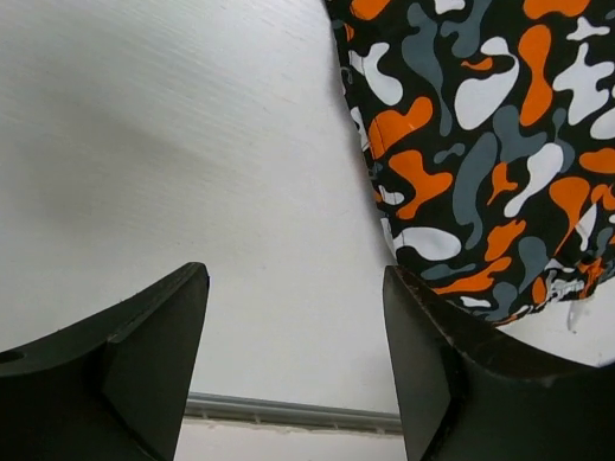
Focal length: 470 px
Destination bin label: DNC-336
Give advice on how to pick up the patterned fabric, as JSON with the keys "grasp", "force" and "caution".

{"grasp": "pinch a fold or an edge of the fabric", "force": "light but firm", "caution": "lift slowly so it does not slip or snag"}

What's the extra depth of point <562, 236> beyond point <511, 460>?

Looks like 281mm.

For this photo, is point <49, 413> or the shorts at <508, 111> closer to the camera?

point <49, 413>

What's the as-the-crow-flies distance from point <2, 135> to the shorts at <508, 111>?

They're about 280mm apart.

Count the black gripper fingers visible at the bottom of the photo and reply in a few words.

Two gripper fingers

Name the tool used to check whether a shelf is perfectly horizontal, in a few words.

A spirit level

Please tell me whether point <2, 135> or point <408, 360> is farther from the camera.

Farther: point <2, 135>

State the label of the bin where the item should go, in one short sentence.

The item should go in the bin labelled DNC-336.

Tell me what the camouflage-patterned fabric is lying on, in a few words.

On a white, smooth surface

